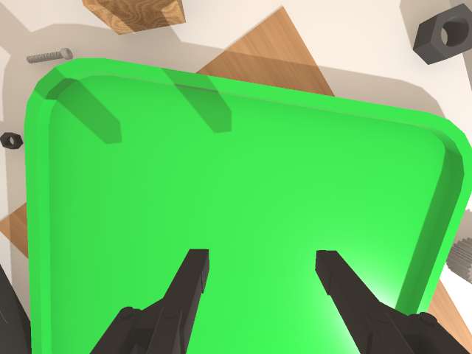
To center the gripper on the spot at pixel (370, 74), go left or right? Right.
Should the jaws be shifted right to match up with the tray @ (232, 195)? No.
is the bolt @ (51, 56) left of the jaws Yes.
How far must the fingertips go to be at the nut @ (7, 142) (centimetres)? ~18.0 centimetres.
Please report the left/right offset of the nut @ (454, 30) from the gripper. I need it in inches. 4.7 inches right.
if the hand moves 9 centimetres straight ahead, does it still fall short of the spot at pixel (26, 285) No.
